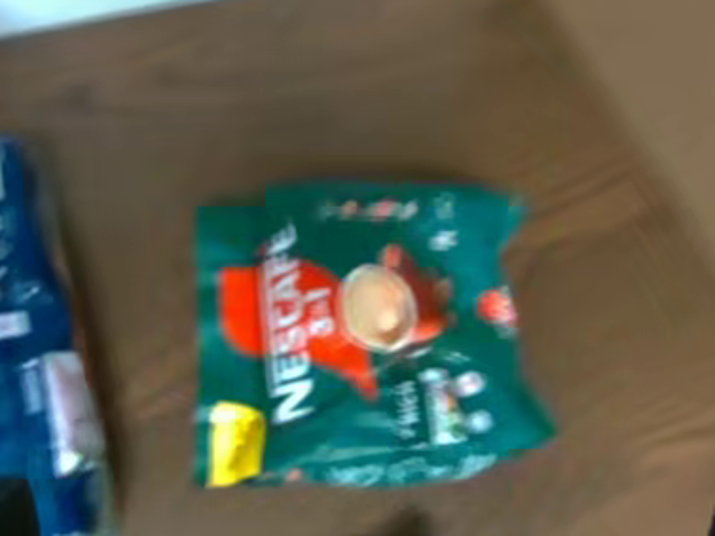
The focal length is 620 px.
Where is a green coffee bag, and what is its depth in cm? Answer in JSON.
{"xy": [370, 334], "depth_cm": 38.8}
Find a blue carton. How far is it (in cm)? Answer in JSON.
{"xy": [6, 324], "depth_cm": 36.3}
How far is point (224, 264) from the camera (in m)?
0.43
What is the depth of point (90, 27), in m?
0.53
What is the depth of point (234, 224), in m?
0.44
